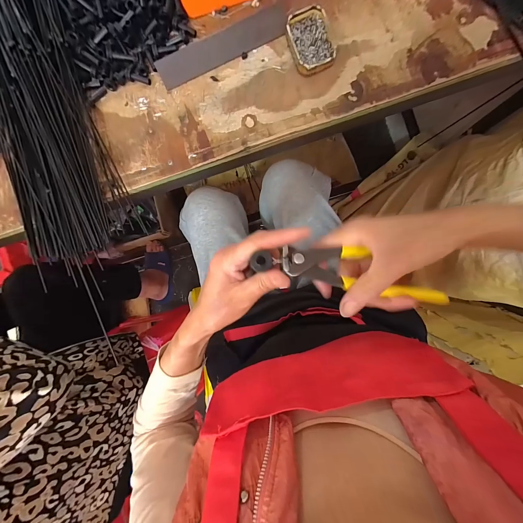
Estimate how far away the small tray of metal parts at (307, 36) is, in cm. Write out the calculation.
Endpoints: (301, 9), (319, 71)
Real span ≈ 10.0 cm
Span in the image = √((319 − 301)² + (71 − 9)²) = 65 px
Focal length ≈ 240 px
Distance from the camera = focal length × real span ÷ span in the image = 240 × 10.0 ÷ 65 = 36.9 cm
